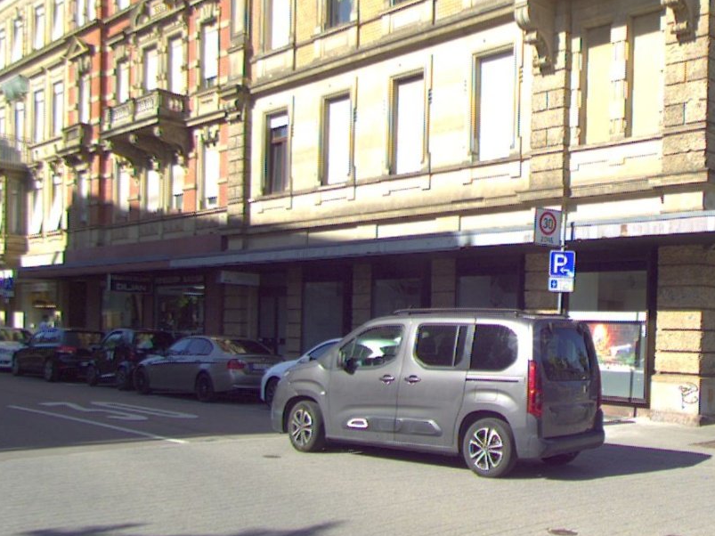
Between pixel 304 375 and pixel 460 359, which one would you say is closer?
pixel 460 359

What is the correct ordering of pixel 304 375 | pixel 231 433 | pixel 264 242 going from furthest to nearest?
pixel 264 242
pixel 231 433
pixel 304 375

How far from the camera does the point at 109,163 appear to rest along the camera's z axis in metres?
34.6

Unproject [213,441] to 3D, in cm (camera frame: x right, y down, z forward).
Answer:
(-190, 225, 1219)

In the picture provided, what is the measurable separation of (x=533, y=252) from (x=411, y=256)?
3356 mm

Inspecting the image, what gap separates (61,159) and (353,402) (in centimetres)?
2862

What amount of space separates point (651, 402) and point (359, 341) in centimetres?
741

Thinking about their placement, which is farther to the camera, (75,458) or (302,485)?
(75,458)

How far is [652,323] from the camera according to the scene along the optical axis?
15.5 m

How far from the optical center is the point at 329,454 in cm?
1083

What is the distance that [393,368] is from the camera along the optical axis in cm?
1045

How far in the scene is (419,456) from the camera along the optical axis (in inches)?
428

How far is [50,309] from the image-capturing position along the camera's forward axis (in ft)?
132

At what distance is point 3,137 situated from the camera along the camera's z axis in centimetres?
4035

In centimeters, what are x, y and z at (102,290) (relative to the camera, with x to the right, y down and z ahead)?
(-911, 89, 3415)

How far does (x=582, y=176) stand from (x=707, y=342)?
4271 millimetres

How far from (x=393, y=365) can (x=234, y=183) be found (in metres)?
17.7

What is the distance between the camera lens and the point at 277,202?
2586 centimetres

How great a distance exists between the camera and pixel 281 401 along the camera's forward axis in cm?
1150

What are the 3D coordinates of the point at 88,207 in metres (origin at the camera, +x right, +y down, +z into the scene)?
(-9.79, -2.07, 35.21)

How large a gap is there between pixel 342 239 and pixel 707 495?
15850 millimetres

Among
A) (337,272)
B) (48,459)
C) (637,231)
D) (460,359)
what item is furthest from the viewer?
(337,272)

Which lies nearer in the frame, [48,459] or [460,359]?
[460,359]
